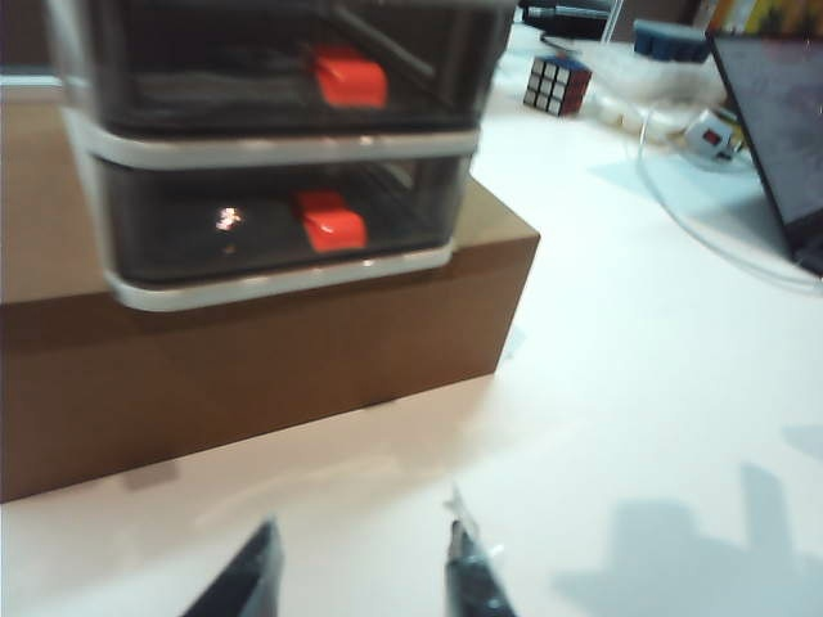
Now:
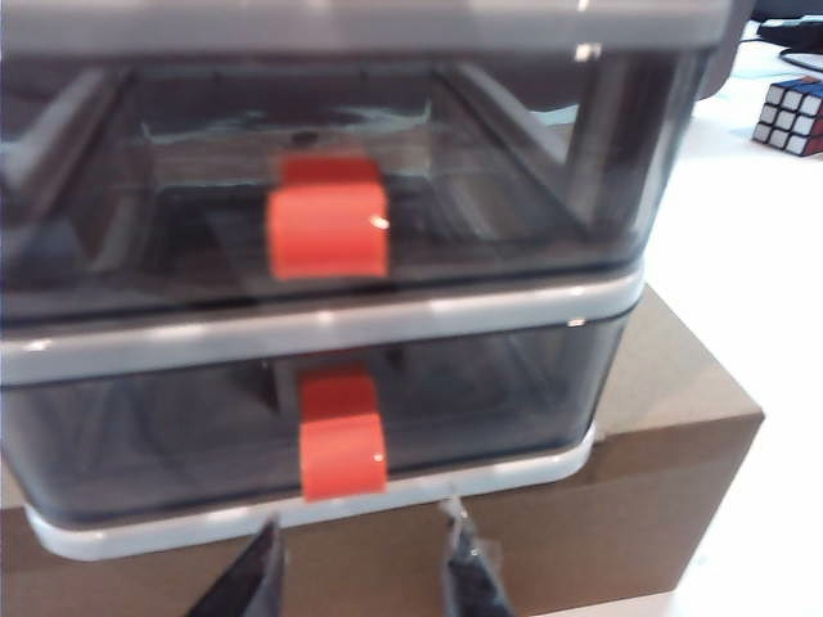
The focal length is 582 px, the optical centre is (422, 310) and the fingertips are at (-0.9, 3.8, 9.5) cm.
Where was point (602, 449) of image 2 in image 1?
[456, 256]
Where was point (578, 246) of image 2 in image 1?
[449, 113]
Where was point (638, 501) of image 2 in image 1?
[475, 296]
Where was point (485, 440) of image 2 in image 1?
[397, 238]
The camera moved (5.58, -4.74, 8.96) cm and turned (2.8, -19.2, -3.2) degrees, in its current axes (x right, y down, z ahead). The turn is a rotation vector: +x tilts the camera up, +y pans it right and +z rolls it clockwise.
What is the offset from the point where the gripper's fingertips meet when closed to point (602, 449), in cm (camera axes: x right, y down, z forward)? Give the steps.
Same point in image 1: (456, 256)
Lens distortion: small
With the camera's turn undone = (456, 256) rotated by (-2.8, 19.2, 3.2) degrees = (666, 290)
Shift in y = 290 − 449 = -159 px
Pixels from centre = 290 − 310 = -20 px
Depth = (focal length × move down − pixels from centre × move ahead) ÷ shift = (582 × (-4.74) − (-20) × 8.96) ÷ (-159) = (-2758.68 − (-179.2)) ÷ (-159) = -2579.48 ÷ (-159) = 16.2 cm
Right of the camera = (x − centre x) × depth ÷ focal length = (602 − 422) × 16.2 ÷ 582 = 5.0 cm
Down from the camera = (y − centre y) × depth ÷ focal length = (449 − 310) × 16.2 ÷ 582 = 3.9 cm
From the fingertips = (right, down, depth) − fingertips = (5.0, 3.9, 16.2) − (-0.9, 3.8, 9.5) = (5.9, 0.1, 6.7) cm
Is that point where the fingertips would close? no
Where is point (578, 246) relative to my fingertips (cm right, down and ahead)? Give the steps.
Same point in image 1: (449, 113)
Lens distortion: small
With the camera's turn undone = (449, 113) rotated by (-2.8, 19.2, 3.2) degrees = (665, 138)
Shift in y = 138 − 246 = -108 px
Pixels from centre = 138 − 310 = -172 px
Depth = (focal length × move down − pixels from centre × move ahead) ÷ shift = (582 × (-4.74) − (-172) × 8.96) ÷ (-108) = (-2758.68 − (-1541.12)) ÷ (-108) = -1217.56 ÷ (-108) = 11.3 cm
Right of the camera = (x − centre x) × depth ÷ focal length = (578 − 422) × 11.3 ÷ 582 = 3.0 cm
Down from the camera = (y − centre y) × depth ÷ focal length = (246 − 310) × 11.3 ÷ 582 = -1.2 cm
From the fingertips = (right, down, depth) − fingertips = (3.0, -1.2, 11.3) − (-0.9, 3.8, 9.5) = (3.9, -5.0, 1.8) cm
Is that point where the fingertips would close? no
